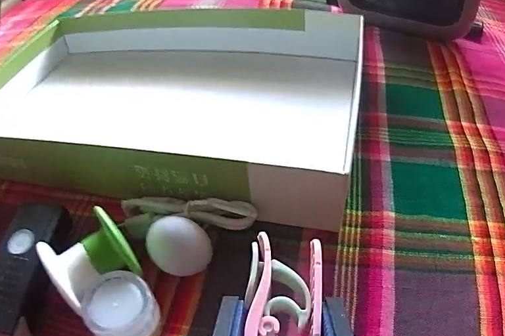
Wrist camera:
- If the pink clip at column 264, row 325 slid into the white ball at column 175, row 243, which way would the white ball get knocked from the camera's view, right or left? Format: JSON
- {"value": "left"}
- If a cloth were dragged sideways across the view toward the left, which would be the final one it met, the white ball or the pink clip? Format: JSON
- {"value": "the white ball"}
